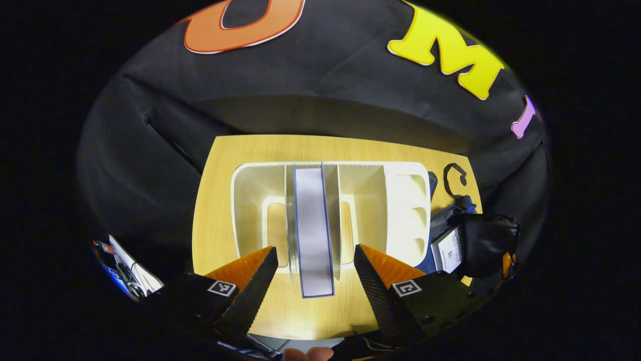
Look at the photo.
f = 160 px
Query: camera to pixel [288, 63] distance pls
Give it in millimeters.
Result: 237 mm
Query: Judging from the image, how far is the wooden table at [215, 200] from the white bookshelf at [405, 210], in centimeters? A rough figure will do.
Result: 42 cm
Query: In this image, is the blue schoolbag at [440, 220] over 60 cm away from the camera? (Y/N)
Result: N
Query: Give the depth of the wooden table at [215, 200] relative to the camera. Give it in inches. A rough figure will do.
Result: 13 in
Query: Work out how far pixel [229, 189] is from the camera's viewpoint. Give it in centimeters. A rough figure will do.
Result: 36 cm
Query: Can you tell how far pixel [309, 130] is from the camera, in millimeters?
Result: 429 mm
